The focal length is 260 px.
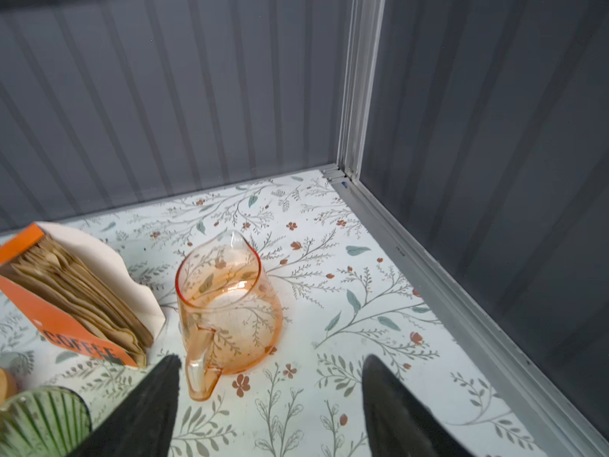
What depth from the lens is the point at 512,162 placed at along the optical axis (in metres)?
0.274

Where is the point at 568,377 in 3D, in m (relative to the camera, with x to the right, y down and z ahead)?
(0.239, 0.128, 0.274)

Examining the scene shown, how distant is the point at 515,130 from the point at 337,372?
0.876 feet

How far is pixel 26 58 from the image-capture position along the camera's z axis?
29.2 cm

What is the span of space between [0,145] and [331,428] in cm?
57.0

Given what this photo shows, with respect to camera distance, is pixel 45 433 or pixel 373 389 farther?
pixel 45 433

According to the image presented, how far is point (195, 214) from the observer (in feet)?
1.343

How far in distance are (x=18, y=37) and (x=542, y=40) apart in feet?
1.857

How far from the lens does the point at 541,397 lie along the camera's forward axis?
0.255m

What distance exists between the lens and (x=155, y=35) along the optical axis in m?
0.334

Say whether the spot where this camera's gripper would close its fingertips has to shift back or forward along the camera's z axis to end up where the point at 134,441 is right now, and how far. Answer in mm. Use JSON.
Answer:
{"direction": "back", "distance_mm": 37}

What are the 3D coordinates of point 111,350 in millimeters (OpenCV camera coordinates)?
(-177, 105, 216)

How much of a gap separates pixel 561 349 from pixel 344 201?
0.286 meters

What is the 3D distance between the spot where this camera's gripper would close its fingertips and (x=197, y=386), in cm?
11.8

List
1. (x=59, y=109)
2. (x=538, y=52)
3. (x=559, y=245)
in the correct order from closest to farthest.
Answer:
(x=538, y=52)
(x=559, y=245)
(x=59, y=109)

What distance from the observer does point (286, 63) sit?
420 millimetres

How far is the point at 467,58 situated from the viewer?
0.946 ft

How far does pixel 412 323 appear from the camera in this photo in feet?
0.929

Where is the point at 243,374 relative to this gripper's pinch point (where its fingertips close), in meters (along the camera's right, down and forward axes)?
(-0.045, 0.080, 0.145)

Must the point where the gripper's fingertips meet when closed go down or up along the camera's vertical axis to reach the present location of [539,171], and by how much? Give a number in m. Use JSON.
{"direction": "up", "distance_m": 0.095}

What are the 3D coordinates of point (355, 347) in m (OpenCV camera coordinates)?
(0.047, 0.109, 0.262)

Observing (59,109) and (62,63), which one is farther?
(59,109)

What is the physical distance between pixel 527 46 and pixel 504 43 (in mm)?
21

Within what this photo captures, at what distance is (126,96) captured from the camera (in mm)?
361

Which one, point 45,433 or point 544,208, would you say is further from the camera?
point 544,208

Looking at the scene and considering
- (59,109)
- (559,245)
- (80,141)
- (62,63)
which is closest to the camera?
(559,245)

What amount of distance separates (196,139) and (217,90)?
0.282ft
